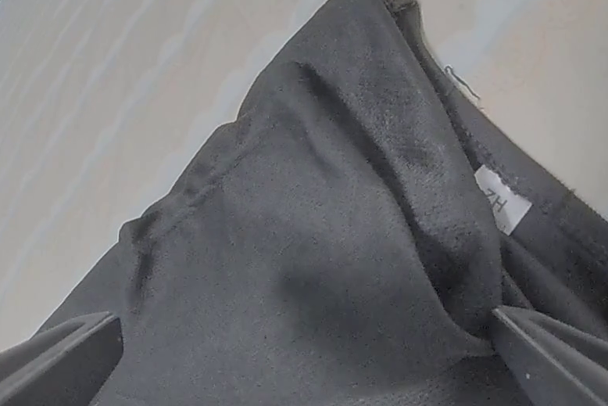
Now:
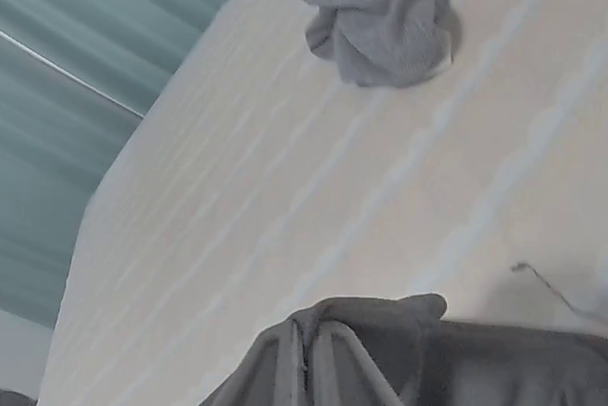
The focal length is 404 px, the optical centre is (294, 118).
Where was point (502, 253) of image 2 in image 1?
out of view
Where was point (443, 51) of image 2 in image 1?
out of view
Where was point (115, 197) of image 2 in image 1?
out of view
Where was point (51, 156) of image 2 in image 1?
out of view
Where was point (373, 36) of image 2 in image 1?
out of view
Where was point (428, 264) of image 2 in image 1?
out of view
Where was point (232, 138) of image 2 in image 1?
out of view
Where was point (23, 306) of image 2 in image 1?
out of view
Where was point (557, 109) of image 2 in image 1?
out of view
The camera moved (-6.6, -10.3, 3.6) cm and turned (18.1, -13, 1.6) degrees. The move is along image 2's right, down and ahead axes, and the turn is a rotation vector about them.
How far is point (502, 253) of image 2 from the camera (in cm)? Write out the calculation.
Same point in image 1: out of view, so can't triangulate
Depth ≈ 19.9 cm
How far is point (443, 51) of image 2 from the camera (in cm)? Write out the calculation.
Same point in image 1: out of view, so can't triangulate
Depth ≈ 30.8 cm
